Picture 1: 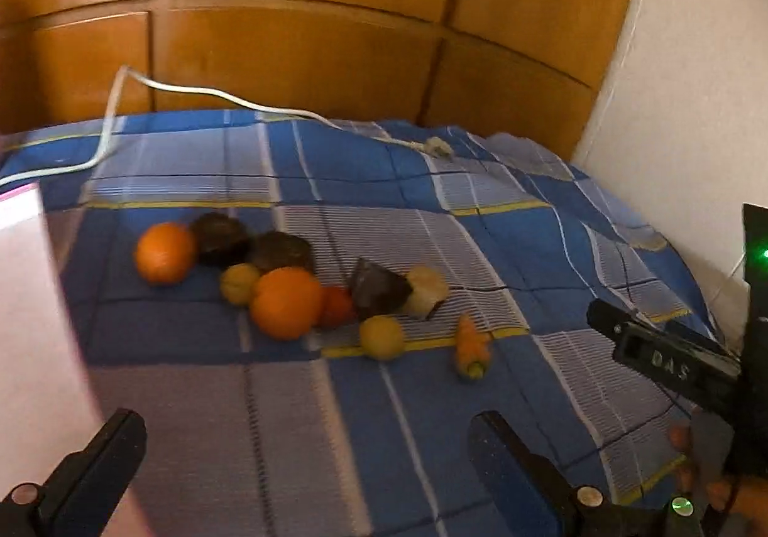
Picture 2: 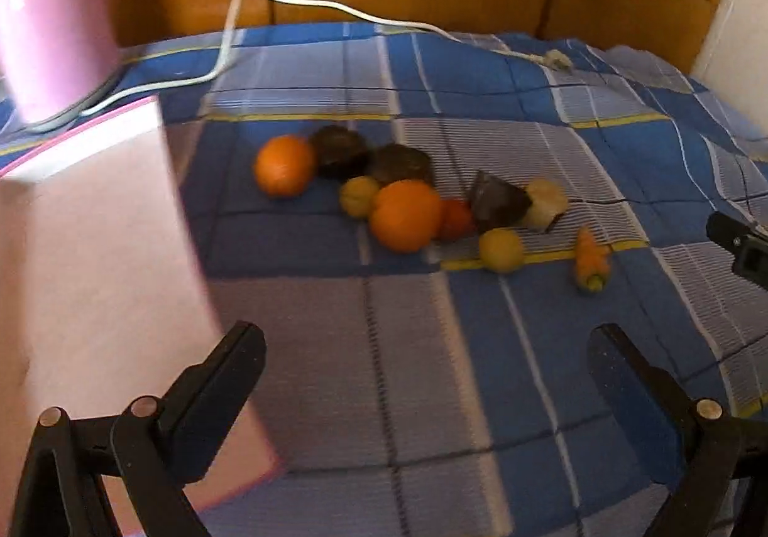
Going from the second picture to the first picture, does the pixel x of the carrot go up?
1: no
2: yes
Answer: 1: no
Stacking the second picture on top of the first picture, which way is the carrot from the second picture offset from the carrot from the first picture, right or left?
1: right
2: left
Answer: 1: right
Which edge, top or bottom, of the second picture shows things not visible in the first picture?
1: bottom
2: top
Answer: 1: bottom
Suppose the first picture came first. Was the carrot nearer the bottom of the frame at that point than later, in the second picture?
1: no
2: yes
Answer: 2: yes
